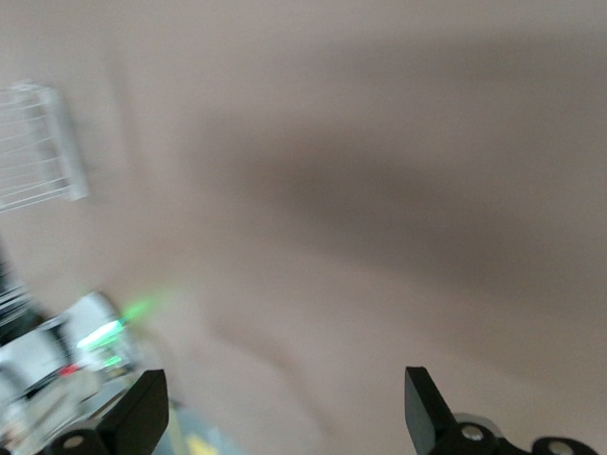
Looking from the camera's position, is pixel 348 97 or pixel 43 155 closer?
pixel 348 97

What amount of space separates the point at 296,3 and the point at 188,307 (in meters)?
0.616

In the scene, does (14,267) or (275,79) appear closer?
(275,79)

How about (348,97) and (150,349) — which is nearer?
(348,97)

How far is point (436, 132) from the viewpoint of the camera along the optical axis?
0.399 m

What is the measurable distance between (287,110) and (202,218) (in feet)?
0.901

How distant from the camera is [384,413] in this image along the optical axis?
609 millimetres

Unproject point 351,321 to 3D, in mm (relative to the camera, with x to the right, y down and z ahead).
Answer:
(69, 134, 573)

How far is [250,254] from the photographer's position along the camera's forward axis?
0.647 m

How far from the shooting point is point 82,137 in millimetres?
818

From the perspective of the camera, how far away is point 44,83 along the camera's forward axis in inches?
32.38

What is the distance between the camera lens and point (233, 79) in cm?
52.6

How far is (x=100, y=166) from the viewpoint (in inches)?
32.25

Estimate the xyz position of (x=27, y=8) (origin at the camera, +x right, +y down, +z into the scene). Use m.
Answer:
(-0.507, -0.403, 0.748)

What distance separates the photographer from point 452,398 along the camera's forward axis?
0.519 metres

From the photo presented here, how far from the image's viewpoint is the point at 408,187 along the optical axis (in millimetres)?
440

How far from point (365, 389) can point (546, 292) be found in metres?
0.321

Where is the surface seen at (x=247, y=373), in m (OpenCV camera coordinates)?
(-0.111, 0.290, 0.801)

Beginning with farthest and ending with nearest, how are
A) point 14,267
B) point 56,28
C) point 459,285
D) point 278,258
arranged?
point 14,267, point 56,28, point 278,258, point 459,285

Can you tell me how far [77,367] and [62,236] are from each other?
1.125ft

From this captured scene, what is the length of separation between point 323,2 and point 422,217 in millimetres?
250

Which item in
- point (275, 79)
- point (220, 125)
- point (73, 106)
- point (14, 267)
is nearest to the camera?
point (275, 79)

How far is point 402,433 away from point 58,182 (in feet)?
2.958
